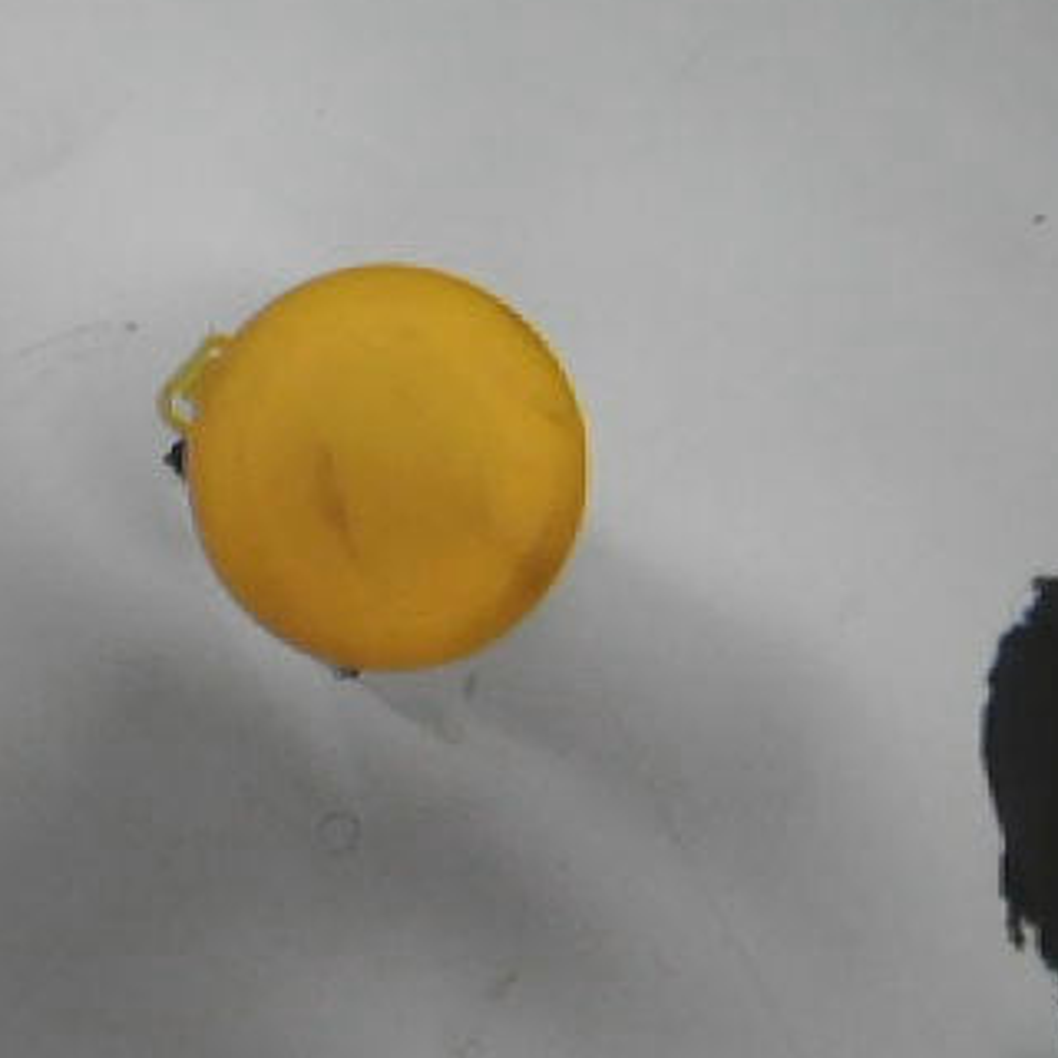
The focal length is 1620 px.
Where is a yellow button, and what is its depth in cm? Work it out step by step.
Position in the image: (391, 464)
Endpoints: (215, 573), (564, 363)
Apparent size = √((564 - 215)² + (573 - 363)²) = 407 px
Real size ≈ 3.9 cm
Depth = focal length · real size / apparent size = 1620 · 3.9 / 407 = 15.5 cm
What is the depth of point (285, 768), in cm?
21.8
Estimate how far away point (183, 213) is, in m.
0.230
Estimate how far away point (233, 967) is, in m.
0.212
